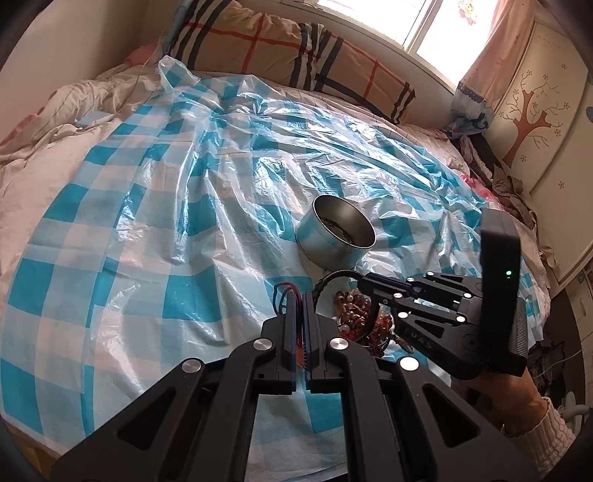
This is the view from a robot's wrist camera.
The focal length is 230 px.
- How much distance separates the camera from the metal tin?
- about 0.343 m
- teleop here, will the metal tin fit between the pads at 0.12 m open? Write 1 for yes and 0 for no.
- 1
- How far off is the metal tin at (332, 218) from the blue-checked plastic sheet at (155, 261)?
- about 0.251 m
